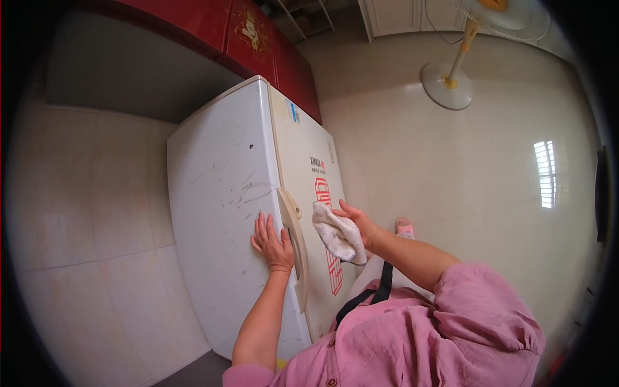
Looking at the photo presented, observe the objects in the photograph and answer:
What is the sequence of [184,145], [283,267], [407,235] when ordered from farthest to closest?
[407,235] > [184,145] > [283,267]

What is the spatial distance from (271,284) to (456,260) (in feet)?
1.254

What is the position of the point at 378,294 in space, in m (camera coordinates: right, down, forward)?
(0.149, 0.212, 0.366)

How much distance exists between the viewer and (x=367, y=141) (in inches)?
48.16

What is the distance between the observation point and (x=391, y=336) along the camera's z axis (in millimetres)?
177

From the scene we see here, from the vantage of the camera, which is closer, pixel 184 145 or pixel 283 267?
pixel 283 267

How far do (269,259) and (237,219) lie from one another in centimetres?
15.3

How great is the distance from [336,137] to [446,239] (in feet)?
3.366

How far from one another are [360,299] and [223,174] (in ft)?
1.660

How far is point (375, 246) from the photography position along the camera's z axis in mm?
405

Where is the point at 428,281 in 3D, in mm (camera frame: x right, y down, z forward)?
(221, 159, 291)

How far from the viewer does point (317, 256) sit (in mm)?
700

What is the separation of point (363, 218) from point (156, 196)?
0.821m

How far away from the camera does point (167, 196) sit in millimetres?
696

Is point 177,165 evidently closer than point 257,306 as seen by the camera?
No

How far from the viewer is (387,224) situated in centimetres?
115.0

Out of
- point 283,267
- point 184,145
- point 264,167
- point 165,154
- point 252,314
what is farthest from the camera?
point 165,154

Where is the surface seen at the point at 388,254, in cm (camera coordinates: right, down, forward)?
(16.5, 12.1, 37.3)

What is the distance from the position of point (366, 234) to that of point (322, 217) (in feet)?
0.350

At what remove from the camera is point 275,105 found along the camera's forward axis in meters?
0.582

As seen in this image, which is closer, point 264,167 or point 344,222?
point 344,222

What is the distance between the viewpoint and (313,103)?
4.114 feet

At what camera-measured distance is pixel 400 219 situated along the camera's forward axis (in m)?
1.095
